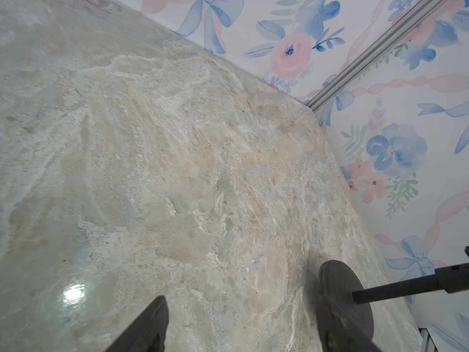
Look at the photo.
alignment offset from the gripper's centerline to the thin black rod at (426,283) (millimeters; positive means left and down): [-217, 118]
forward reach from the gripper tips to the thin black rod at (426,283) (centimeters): 11
